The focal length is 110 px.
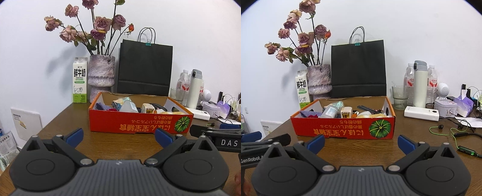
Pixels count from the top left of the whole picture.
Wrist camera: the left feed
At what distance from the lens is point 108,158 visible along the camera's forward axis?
22.5cm

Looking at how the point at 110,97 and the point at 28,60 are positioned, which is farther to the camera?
the point at 28,60

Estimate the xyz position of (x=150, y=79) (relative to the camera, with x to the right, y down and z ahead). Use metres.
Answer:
(0.147, -0.103, 0.517)

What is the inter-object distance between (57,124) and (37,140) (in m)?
0.301

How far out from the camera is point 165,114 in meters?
0.301

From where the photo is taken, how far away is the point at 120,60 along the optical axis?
19.60 inches

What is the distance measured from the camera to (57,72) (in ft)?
2.033

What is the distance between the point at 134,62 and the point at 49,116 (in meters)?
0.684

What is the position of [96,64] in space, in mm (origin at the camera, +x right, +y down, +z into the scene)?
(-102, -166, 485)

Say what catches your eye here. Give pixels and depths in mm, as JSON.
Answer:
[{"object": "bare worktop", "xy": [117, 145], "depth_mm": 272}]

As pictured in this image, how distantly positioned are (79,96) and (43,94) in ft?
1.142

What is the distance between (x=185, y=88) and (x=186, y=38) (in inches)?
13.17

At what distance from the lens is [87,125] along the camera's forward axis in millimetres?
355

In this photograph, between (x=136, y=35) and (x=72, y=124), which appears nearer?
(x=72, y=124)

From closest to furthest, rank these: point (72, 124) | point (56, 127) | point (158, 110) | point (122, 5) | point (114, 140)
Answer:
point (114, 140), point (56, 127), point (72, 124), point (158, 110), point (122, 5)

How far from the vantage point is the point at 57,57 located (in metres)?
0.594

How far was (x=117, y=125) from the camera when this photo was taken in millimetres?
310

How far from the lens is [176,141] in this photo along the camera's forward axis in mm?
83
